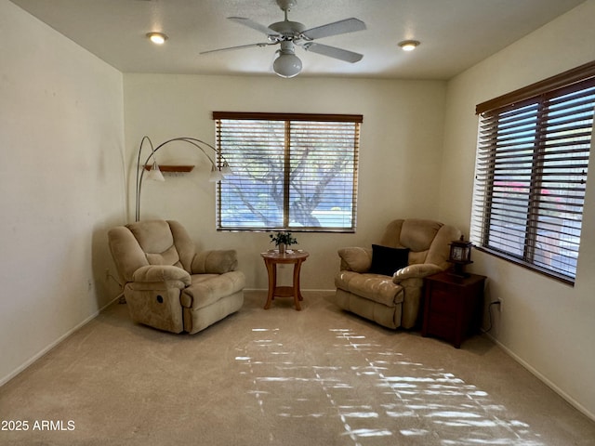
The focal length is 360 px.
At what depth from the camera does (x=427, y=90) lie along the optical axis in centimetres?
438

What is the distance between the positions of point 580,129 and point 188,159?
3786 mm

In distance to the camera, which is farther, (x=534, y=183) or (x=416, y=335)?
(x=416, y=335)

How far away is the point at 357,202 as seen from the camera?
4516 millimetres

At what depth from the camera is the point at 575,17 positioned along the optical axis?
2426 millimetres

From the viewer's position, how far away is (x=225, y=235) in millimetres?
4500

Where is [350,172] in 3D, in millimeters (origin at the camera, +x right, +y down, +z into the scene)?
(665, -630, 4500)

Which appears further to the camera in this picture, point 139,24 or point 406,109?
point 406,109

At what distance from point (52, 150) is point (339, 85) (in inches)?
121

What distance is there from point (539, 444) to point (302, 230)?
3055 millimetres

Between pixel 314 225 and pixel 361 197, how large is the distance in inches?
26.6

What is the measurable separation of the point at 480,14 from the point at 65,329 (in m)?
4.15

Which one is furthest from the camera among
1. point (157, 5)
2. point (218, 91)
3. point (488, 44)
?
point (218, 91)

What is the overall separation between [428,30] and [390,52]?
57cm

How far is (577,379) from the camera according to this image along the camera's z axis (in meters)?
2.34

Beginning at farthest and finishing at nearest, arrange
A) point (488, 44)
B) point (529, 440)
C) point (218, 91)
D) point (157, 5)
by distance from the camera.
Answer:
point (218, 91), point (488, 44), point (157, 5), point (529, 440)

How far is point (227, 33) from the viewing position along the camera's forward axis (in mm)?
2980

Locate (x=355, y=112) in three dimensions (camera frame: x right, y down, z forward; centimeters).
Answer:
(71, -134, 440)

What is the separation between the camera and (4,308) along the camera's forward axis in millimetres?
2482

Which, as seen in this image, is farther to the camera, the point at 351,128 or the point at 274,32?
the point at 351,128

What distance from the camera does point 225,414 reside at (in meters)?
2.19

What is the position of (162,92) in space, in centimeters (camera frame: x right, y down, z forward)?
(-161, -155, 430)

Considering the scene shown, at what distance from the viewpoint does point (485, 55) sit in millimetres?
3400
